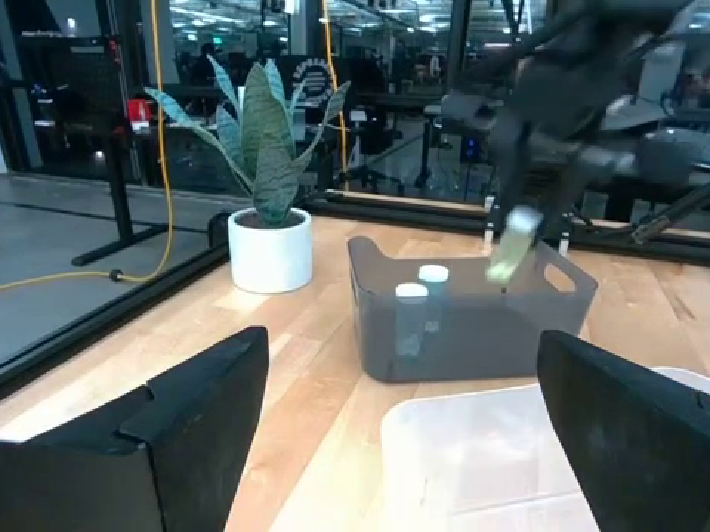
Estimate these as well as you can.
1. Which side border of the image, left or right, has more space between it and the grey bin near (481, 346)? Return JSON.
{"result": "left"}
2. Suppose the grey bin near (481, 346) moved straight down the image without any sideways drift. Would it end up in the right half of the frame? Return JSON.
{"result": "yes"}
